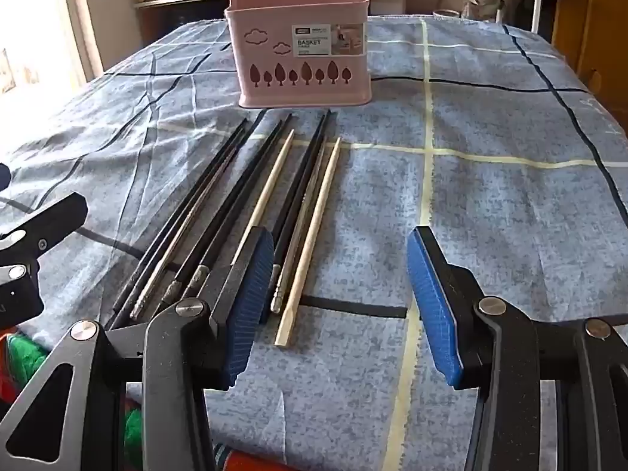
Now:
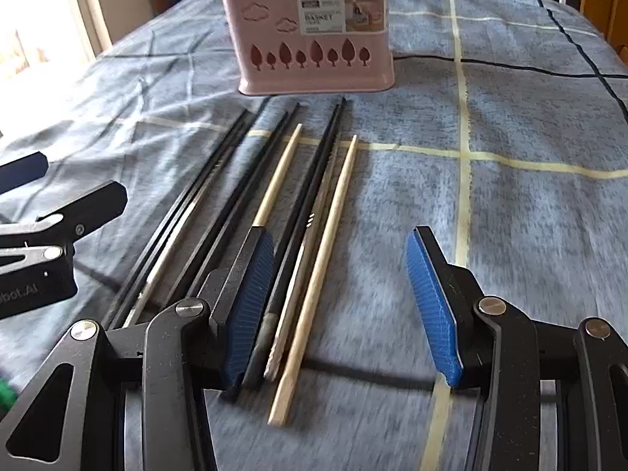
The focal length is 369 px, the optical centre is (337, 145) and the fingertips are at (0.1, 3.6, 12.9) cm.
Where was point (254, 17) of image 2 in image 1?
[255, 40]
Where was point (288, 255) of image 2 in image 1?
[286, 225]
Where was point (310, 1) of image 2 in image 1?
[302, 28]
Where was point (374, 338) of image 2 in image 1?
[357, 279]
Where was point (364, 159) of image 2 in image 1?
[347, 155]
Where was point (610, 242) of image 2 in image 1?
[553, 214]
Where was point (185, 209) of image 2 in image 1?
[197, 195]
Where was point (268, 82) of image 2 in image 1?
[264, 97]
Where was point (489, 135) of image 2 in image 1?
[450, 136]
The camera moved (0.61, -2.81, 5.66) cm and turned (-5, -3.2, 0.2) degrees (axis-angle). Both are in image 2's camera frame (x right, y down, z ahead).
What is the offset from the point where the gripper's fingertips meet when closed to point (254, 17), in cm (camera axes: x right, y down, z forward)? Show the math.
Same point in image 1: (255, 40)
Lens distortion: small
Without the rotation = (255, 40) rotated by (5, 3.2, -0.2) degrees = (274, 6)
Disparity in x = 274 - 254 = 20 px
Pixels from centre = 274 - 337 = -63 px
Depth = (focal length × move right - pixels from centre × move ahead) / disparity = (369 × 0.61 - (-63) × 5.66) / 20 = (225.09 - (-356.58)) / 20 = 581.67 / 20 = 29.1 cm
Right of the camera ≈ -7.0 cm
Down from the camera ≈ -10.8 cm
From the fingertips = (right, down, depth) - fingertips = (-7.0, -10.8, 29.1) - (0.1, 3.6, 12.9) = (-7.1, -14.4, 16.2) cm
Between the fingers? no
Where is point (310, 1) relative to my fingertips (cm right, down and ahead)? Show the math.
Same point in image 1: (302, 28)
Lens distortion: small
Without the rotation = (302, 28) rotated by (5, 3.2, -0.2) degrees = (321, -8)
Disparity in x = 321 - 310 = 11 px
Pixels from centre = 321 - 337 = -16 px
Depth = (focal length × move right - pixels from centre × move ahead) / disparity = (369 × 0.61 - (-16) × 5.66) / 11 = (225.09 - (-90.56)) / 11 = 315.65 / 11 = 28.7 cm
Right of the camera ≈ -2.3 cm
Down from the camera ≈ -11.8 cm
From the fingertips = (right, down, depth) - fingertips = (-2.3, -11.8, 28.7) - (0.1, 3.6, 12.9) = (-2.4, -15.4, 15.8) cm
Between the fingers? no
